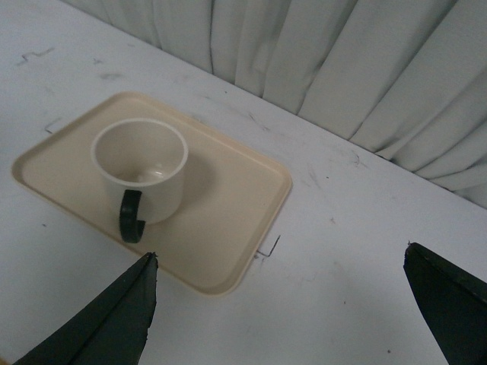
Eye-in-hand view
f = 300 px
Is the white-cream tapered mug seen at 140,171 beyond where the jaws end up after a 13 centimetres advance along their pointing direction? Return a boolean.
True
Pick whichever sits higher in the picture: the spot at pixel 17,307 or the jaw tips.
The jaw tips
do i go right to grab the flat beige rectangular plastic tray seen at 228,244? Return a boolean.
False
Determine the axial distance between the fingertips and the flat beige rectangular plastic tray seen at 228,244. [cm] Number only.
20.7
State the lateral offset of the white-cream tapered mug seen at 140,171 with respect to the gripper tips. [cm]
14.6 to the left
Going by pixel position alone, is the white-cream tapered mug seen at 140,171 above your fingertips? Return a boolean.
True
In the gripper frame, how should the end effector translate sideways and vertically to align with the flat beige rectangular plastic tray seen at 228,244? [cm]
2.7 to the left, then 17.5 down
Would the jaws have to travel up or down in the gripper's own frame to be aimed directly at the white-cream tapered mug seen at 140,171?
down
